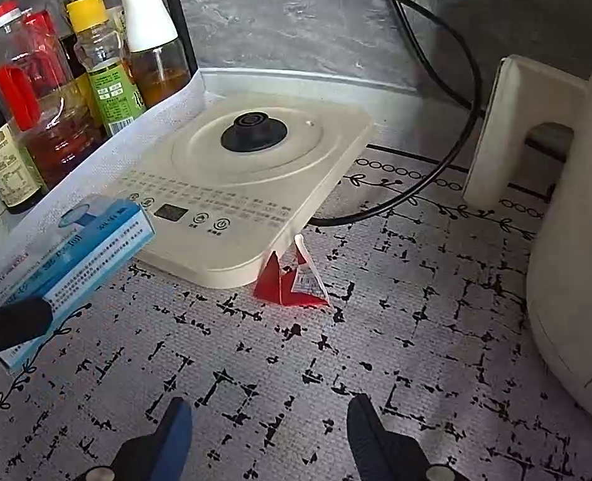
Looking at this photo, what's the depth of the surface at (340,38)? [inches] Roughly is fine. The depth is 13 in.
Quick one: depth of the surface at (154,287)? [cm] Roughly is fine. Its depth is about 25 cm.
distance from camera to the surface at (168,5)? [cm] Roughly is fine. Maybe 33 cm.
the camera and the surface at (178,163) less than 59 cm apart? yes
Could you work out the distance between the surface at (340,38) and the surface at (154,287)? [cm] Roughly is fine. Estimated: 27 cm.
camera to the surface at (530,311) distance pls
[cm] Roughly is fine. Close to 19 cm.
